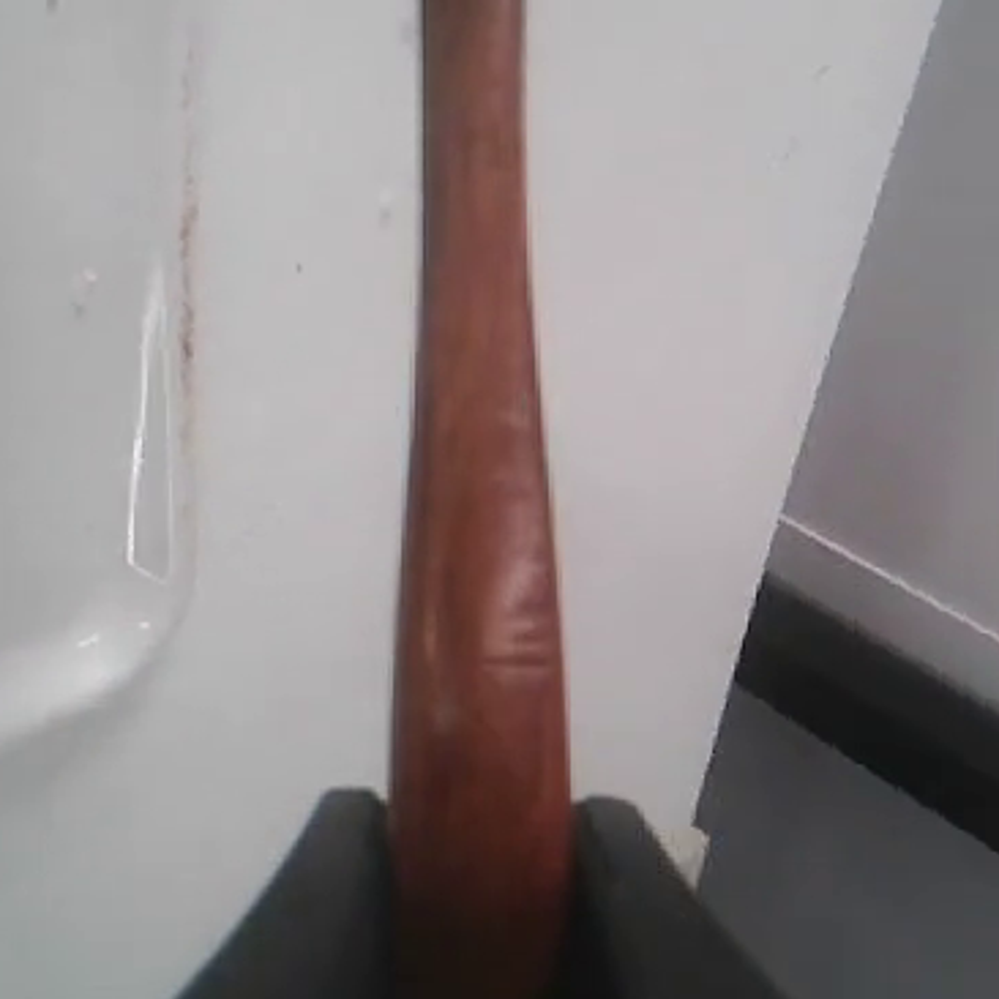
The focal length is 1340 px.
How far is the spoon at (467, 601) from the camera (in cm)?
11.0
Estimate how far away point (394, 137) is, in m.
0.314
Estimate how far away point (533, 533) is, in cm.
10.9
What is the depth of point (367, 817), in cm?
11.2
